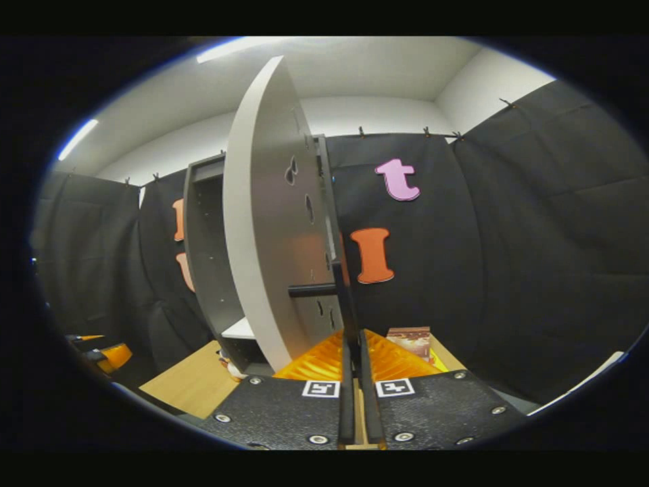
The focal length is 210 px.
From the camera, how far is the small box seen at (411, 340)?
approximately 25.9 in

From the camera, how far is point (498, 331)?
approximately 27.6 in

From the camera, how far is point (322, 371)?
approximately 3.3 in

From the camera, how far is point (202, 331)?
approximately 40.4 in

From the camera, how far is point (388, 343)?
approximately 4.4 in

